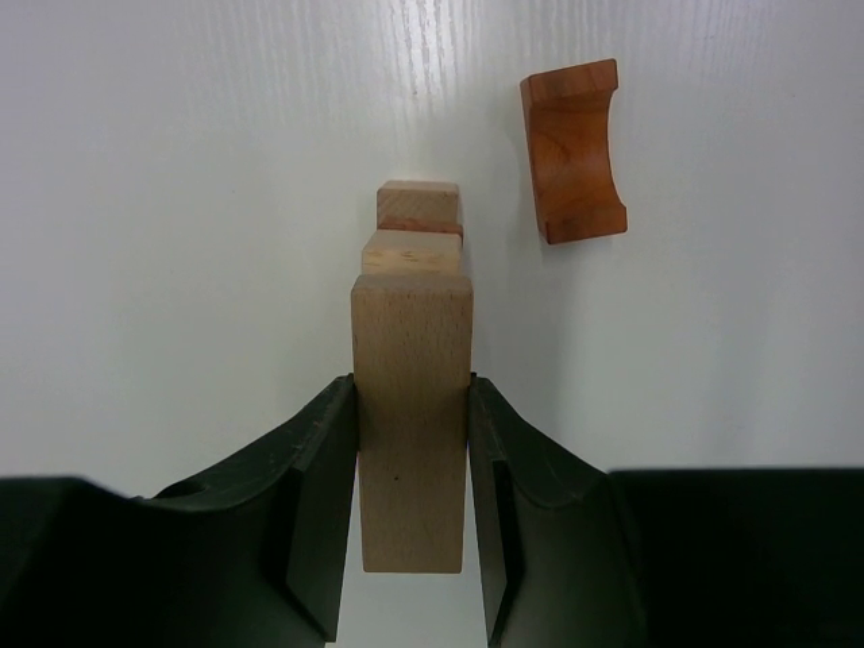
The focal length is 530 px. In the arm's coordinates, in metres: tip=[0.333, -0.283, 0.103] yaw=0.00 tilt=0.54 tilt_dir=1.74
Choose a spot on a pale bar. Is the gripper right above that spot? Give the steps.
Pale bar: at (411, 446)
Going straight down, the gripper lands at: (413, 390)
Gap right in the image: about 0.001 m
Gap up in the image: about -0.009 m
Image right, in the arm's axes = (cos(yaw), sin(yaw)) = (cos(0.00), sin(0.00)) = (1.000, 0.000)
Image up, in the arm's axes = (-sin(yaw), cos(yaw)) = (0.000, 1.000)
Move = gap right * image right + gap up * image up = 0.001 * (1.000, 0.000) + (-0.009) * (0.000, 1.000) = (0.001, -0.009) m
Target = tip + move = (0.333, -0.283) + (0.001, -0.009) = (0.334, -0.292) m
Length of the move = sqrt(0.001^2 + (-0.009)^2) = 0.009 m
Lined up (within 0.02 m)? 0.009 < 0.02, so yes
